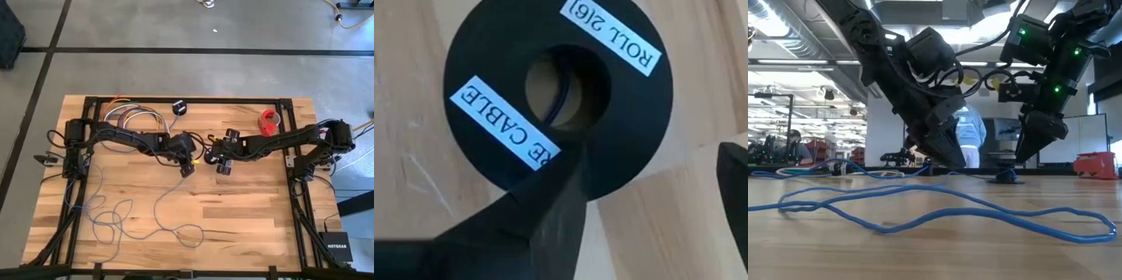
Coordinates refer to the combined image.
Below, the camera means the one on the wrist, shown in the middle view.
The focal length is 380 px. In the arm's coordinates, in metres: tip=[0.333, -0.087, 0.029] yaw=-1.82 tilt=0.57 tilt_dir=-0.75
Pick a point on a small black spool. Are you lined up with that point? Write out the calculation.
Small black spool: pixel (559, 83)
Spot straight below the gripper: (622, 158)
Offset right in the image ≈ -0.025 m
Offset up in the image ≈ 0.025 m
Image right, in the arm's axes = (cos(yaw), sin(yaw)) = (cos(-1.82), sin(-1.82)) = (-0.247, -0.969)
Image up, in the arm's axes = (-sin(yaw), cos(yaw)) = (0.969, -0.247)
Move = offset right · image right + offset up · image up = -0.025 · (-0.247, -0.969) + 0.025 · (0.969, -0.247) = (0.030, 0.018) m
Target = tip + move = (0.333, -0.087) + (0.030, 0.018) = (0.363, -0.069) m
Length of the move = √(0.030² + 0.018²) = 0.035 m
Lined up (within 0.02 m)? 0.035 ≥ 0.02, so no
